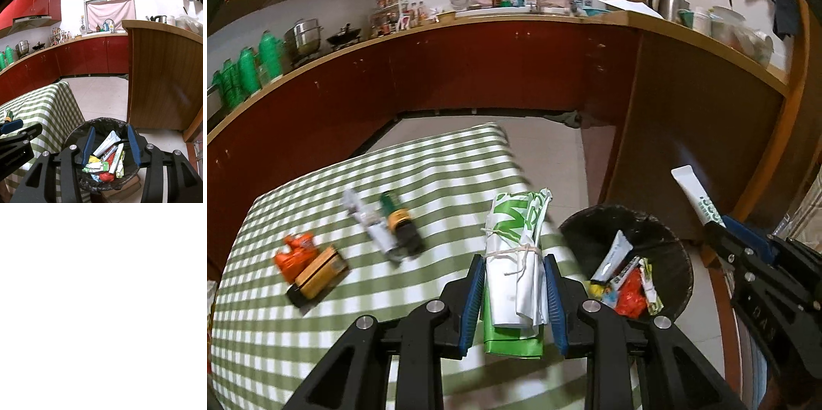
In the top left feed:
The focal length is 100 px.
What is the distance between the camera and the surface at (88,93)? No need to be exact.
Approx. 134 cm.
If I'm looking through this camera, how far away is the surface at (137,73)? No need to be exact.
Approx. 45 cm.
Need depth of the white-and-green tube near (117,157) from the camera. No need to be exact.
Approx. 23 cm.
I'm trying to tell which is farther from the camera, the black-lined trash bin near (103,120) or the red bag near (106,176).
The black-lined trash bin.
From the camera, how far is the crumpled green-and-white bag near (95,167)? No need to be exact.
Approx. 20 cm.
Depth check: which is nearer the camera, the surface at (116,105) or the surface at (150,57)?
The surface at (150,57).
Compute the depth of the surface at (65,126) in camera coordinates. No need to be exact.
Approx. 31 cm.
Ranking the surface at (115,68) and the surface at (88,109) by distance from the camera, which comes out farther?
The surface at (115,68).
